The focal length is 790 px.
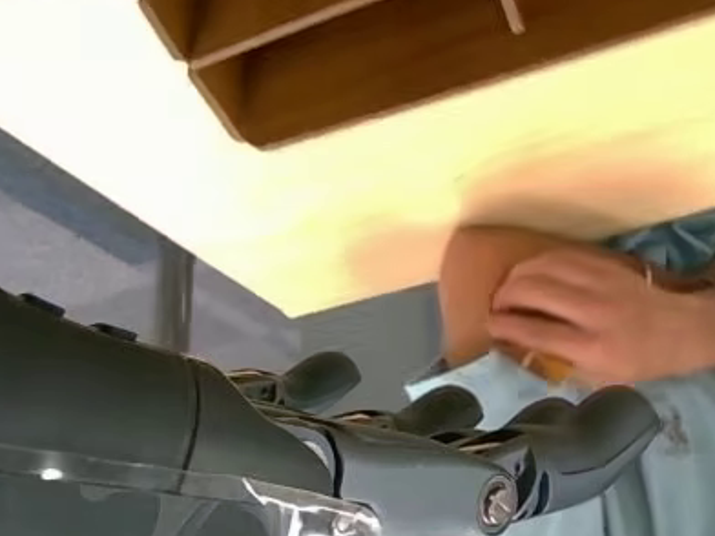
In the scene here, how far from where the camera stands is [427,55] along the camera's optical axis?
0.803 ft

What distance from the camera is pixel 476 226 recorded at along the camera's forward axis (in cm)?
59.0

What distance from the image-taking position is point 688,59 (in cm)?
43.4

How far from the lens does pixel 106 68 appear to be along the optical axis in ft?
1.35

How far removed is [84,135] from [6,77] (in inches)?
2.33

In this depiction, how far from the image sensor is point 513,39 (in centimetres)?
23.3

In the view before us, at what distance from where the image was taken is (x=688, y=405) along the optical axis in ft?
1.92

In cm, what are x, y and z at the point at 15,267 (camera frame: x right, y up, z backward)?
(-84.5, 0.6, -206.1)

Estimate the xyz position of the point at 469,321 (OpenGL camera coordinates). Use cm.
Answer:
(8.1, -3.8, -55.8)

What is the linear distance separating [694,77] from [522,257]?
0.17m

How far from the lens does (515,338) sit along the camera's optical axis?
52.0cm

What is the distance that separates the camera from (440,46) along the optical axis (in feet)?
0.80

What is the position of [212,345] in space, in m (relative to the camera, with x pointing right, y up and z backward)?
(-0.436, -0.235, -2.504)

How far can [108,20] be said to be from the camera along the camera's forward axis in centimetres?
38.3

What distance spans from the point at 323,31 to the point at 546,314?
1.013ft
